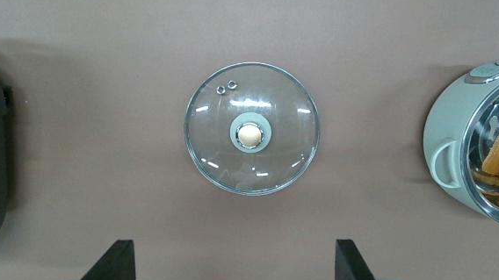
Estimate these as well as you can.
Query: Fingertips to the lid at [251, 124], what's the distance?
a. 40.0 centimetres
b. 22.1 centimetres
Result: a.
